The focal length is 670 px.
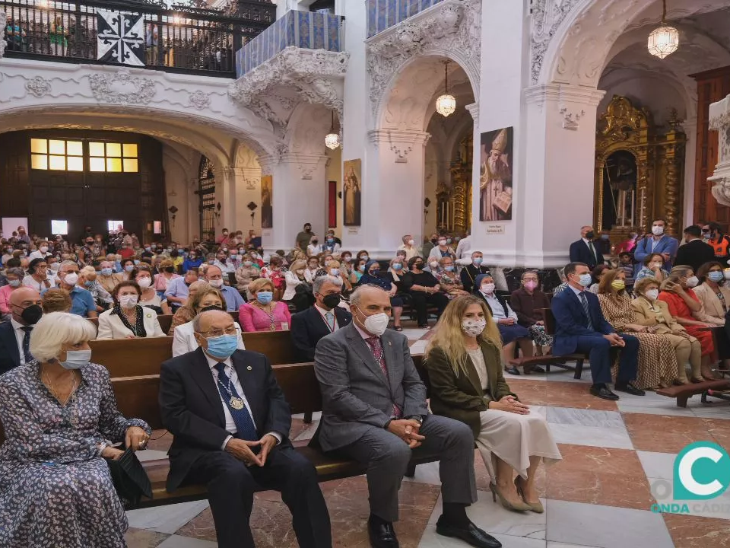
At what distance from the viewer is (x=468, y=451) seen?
3.55m

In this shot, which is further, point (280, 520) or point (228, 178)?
point (228, 178)

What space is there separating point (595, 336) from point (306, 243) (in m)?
12.4

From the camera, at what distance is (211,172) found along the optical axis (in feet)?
84.2

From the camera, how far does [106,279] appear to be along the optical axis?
8928 millimetres

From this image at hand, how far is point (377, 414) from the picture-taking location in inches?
140

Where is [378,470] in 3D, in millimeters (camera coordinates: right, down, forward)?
(64, 974, 3328)

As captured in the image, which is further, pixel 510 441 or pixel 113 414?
pixel 510 441

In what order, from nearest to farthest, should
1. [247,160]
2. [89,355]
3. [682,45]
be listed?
[89,355] → [682,45] → [247,160]

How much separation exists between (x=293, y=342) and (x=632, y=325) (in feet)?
11.7

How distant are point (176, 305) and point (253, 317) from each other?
258cm

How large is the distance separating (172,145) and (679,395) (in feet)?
80.0

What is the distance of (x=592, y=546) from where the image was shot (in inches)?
132

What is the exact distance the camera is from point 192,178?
27460 millimetres

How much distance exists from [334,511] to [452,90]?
1411cm

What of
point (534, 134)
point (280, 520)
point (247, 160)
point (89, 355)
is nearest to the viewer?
point (89, 355)

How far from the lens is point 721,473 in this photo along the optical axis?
4.42m

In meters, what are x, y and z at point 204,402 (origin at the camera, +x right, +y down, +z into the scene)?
(-0.79, 0.63, 3.26)

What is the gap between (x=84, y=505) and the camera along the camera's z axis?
267 centimetres

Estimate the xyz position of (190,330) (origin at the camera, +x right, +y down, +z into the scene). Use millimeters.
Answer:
(-1207, 392, 4568)

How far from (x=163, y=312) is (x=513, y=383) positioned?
384 cm

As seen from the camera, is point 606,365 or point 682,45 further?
point 682,45

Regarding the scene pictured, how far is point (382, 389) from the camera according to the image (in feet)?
12.0
